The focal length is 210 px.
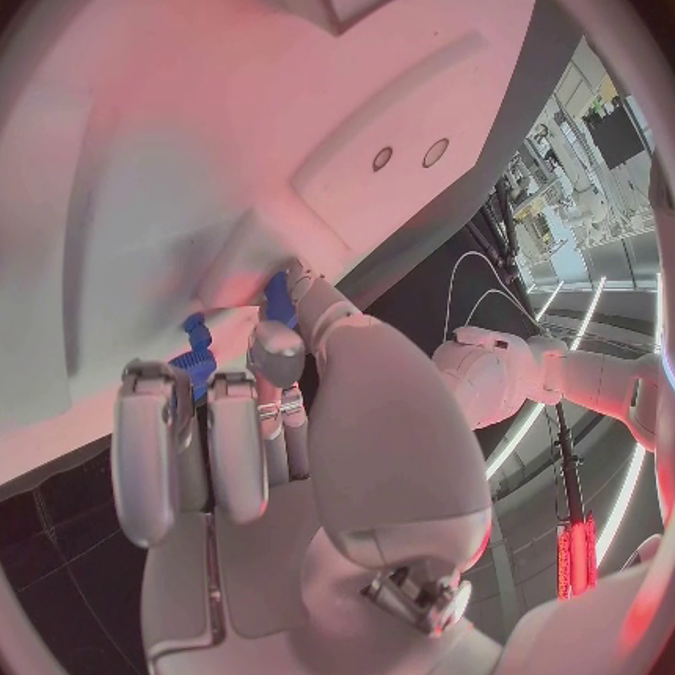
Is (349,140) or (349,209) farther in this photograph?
(349,209)

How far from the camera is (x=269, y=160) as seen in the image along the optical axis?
0.07 meters

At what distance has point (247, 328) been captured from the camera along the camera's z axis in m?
0.18

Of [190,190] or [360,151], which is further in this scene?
[360,151]

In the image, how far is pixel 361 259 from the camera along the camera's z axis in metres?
0.23

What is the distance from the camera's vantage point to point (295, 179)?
81mm

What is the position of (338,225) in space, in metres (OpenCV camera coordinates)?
(0.001, -0.055, 0.122)

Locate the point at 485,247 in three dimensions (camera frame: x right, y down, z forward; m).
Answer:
(0.473, -0.235, 0.562)

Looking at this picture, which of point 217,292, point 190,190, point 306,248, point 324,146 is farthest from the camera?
point 306,248

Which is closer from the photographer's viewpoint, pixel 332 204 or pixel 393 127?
pixel 393 127

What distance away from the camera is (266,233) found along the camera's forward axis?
0.308 feet

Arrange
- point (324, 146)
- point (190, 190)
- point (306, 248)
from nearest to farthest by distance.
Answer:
1. point (190, 190)
2. point (324, 146)
3. point (306, 248)

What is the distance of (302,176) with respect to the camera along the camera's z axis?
8.0cm

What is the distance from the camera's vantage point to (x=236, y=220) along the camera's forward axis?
0.258 ft

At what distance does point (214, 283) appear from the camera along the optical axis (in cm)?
9.3

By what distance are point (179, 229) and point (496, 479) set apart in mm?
3541

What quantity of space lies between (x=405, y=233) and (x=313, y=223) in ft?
0.57

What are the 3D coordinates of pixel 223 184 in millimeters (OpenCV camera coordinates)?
(-39, -44, 61)

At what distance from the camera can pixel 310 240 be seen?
128 mm

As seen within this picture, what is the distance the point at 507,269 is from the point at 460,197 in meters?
0.42

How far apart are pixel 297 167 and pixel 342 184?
0.03m

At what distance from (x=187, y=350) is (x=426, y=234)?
1.190 feet

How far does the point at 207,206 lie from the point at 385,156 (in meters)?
0.08
